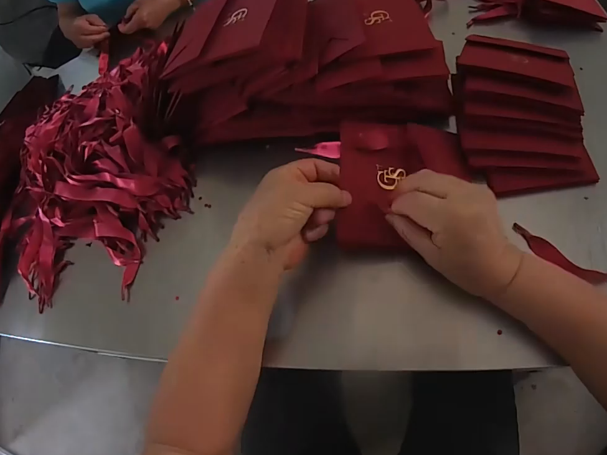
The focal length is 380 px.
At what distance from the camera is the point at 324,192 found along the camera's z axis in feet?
1.114

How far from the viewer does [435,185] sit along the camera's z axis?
297 millimetres

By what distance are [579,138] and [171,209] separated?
50.0cm

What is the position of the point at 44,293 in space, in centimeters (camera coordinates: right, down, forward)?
(-40.3, 8.9, 49.0)

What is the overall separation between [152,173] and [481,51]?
0.447 meters

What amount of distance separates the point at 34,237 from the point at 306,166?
473mm

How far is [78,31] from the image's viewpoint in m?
0.664

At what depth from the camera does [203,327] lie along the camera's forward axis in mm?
313

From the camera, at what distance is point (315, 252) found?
419 mm

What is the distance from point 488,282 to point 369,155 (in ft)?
0.560

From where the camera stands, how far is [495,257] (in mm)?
280

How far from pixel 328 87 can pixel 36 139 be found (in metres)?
0.522

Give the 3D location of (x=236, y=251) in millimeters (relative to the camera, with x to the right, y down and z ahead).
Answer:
(-56, 20, 318)

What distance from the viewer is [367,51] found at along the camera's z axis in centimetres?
37.0

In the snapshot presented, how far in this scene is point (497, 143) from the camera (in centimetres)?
36.7

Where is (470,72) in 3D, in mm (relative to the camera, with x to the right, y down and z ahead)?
(193, -187, 392)

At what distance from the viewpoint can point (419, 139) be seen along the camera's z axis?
1.271ft
